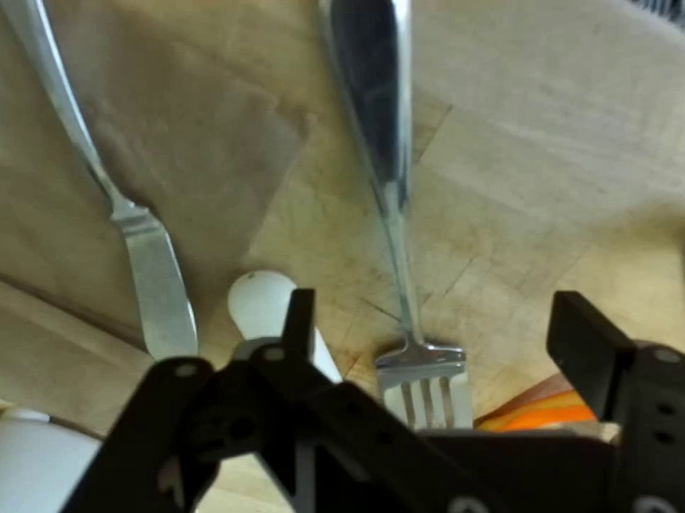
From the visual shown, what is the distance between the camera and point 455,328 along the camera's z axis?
22.8 cm

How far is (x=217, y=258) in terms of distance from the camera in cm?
20.8

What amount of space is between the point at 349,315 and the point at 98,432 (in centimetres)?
16.0

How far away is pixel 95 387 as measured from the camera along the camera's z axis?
25.6 cm

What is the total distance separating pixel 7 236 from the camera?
205 mm

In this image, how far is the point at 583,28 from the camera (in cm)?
15.3

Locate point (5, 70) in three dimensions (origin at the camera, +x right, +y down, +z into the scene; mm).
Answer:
(-107, -59, 165)

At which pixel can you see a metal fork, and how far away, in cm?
(382,107), 16.6 cm

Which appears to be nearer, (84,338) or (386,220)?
(386,220)

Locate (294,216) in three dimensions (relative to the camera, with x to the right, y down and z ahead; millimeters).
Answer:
(-18, -15, 195)

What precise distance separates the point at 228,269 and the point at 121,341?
0.216ft

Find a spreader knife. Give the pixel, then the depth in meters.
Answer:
(158, 285), 0.209 meters

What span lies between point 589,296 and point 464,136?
9.1cm

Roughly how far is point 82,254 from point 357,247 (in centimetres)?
11.0

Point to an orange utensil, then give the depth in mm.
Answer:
(544, 413), 250 mm

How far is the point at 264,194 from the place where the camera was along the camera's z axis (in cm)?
19.0

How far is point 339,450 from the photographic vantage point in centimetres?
8.5

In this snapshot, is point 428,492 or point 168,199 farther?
point 168,199

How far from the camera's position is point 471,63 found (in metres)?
0.160

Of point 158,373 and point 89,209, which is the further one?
point 89,209
